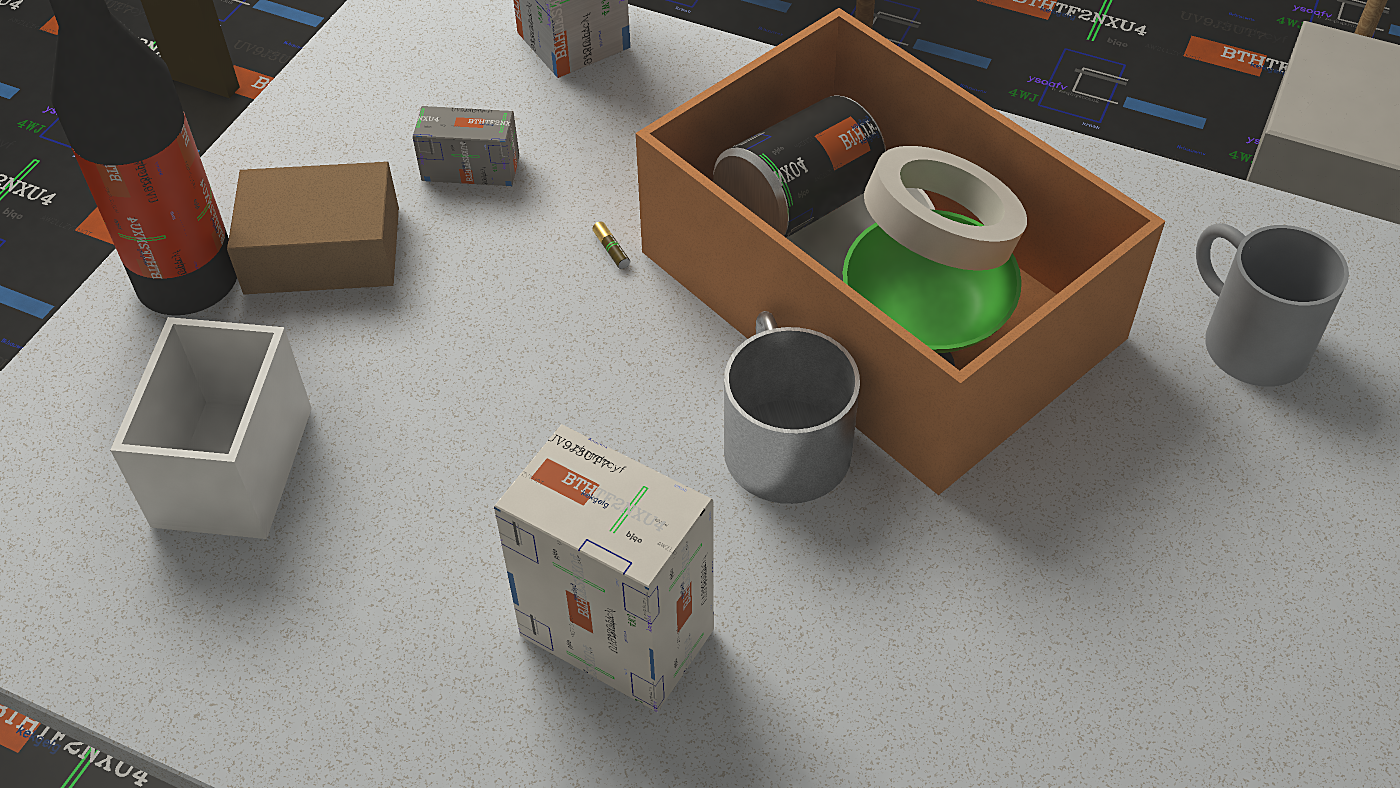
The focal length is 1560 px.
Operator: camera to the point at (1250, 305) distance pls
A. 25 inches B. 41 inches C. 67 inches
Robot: B
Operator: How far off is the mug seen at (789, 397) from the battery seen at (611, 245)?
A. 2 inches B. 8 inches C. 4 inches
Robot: B
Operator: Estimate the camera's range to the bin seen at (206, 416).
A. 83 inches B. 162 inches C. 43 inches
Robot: C
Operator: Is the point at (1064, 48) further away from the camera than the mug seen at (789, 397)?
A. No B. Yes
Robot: B
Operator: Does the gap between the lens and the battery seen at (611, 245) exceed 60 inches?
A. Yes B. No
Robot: B
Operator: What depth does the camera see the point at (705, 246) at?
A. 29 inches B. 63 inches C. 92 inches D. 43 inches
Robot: D
